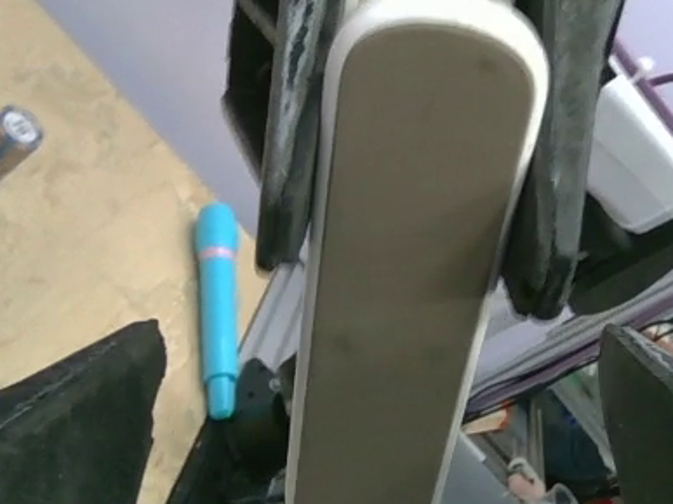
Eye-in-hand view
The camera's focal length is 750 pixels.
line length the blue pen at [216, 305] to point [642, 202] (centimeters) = 45
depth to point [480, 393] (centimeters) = 98
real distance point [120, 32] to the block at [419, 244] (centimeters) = 80
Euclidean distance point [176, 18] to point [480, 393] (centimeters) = 59
